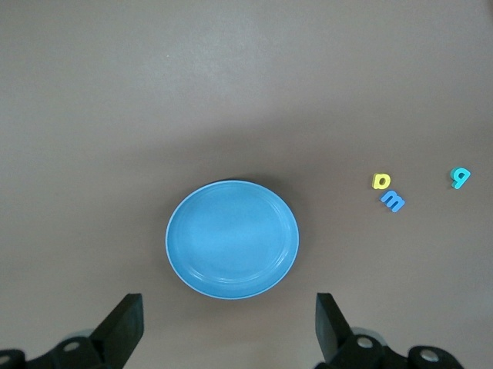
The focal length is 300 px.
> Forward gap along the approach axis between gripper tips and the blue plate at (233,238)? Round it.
approx. 30 centimetres
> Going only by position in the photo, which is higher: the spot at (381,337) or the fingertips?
the fingertips
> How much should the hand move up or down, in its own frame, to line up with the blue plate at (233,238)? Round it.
down 4 centimetres
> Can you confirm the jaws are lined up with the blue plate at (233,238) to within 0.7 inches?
no
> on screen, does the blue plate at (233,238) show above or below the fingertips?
above
